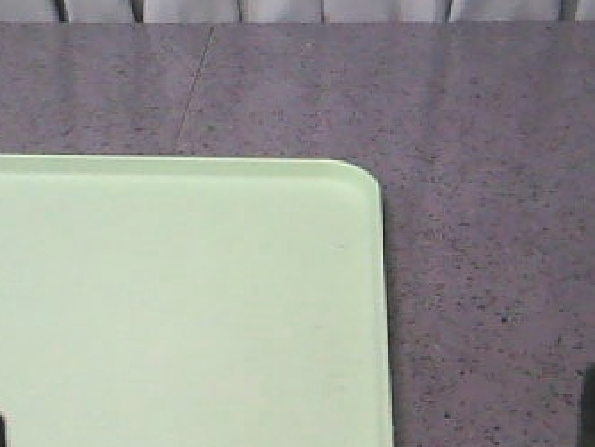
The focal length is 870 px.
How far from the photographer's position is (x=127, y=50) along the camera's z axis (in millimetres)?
682

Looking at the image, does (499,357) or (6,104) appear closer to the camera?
(499,357)

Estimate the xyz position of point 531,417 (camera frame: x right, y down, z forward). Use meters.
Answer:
(0.098, 0.082, 0.375)

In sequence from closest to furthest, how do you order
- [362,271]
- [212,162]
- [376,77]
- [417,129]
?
1. [362,271]
2. [212,162]
3. [417,129]
4. [376,77]

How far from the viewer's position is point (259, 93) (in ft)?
2.032

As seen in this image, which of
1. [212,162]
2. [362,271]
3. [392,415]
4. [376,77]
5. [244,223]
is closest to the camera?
[392,415]

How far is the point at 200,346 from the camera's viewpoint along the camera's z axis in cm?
40.6

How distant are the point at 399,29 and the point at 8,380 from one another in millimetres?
443

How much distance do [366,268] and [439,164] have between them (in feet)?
0.383

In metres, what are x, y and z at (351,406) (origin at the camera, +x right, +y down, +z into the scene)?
(0.023, 0.078, 0.377)

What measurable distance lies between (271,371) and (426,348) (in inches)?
2.89

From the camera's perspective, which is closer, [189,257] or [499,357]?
[499,357]

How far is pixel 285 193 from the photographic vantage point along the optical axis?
50.8 cm

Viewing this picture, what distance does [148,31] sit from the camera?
0.710m

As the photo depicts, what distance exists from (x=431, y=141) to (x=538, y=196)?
0.271 feet

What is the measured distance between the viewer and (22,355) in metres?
0.399

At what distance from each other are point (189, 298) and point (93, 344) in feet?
0.175

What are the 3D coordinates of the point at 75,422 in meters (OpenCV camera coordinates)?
(-0.094, 0.084, 0.369)

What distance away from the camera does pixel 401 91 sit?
24.28 inches

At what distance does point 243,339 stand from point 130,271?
0.251 ft

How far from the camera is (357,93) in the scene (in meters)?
0.618

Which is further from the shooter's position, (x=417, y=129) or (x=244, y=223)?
(x=417, y=129)

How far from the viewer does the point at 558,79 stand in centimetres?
62.8
